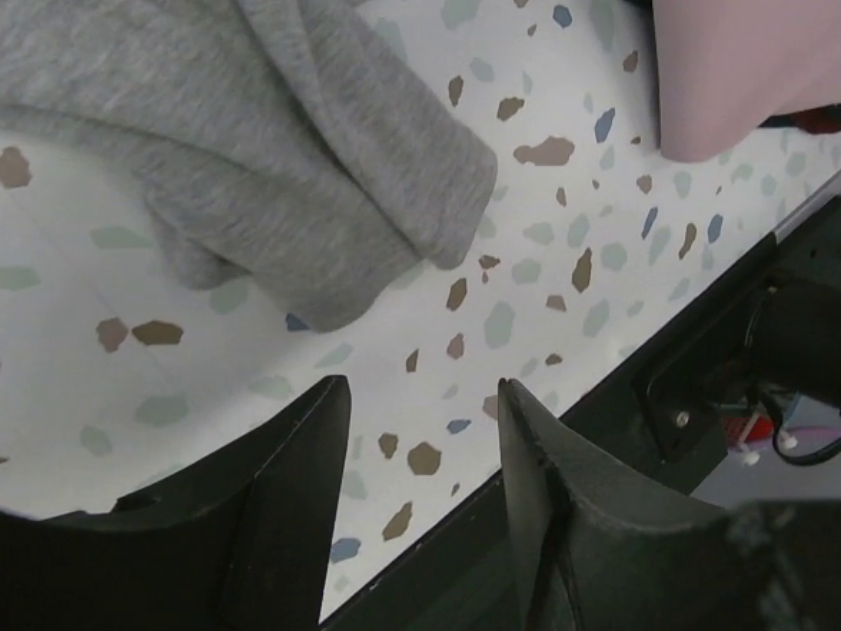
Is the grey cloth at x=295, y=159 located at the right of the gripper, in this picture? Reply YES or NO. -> NO.
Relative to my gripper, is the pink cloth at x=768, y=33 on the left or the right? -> Right.
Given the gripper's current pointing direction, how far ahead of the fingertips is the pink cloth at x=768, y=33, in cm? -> Approximately 13.9 cm.
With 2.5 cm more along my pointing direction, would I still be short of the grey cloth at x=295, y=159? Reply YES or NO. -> YES.
